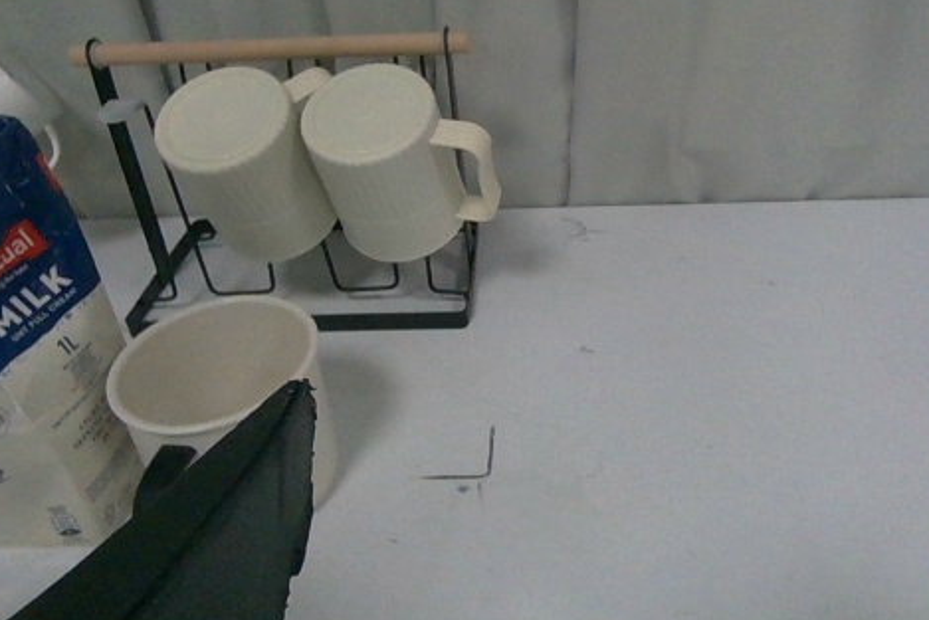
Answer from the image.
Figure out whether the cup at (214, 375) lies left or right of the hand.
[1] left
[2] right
1
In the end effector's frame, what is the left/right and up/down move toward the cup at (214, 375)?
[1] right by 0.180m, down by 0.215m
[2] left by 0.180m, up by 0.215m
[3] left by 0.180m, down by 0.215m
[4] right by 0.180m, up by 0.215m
3
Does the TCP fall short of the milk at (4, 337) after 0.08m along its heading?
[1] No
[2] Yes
2
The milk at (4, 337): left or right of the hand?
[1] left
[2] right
1
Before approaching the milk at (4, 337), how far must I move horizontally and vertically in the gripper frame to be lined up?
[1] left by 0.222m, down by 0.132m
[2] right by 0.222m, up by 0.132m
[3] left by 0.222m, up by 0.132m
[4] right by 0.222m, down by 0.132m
1
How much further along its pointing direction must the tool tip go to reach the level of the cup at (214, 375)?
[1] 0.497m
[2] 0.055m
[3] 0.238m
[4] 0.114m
3
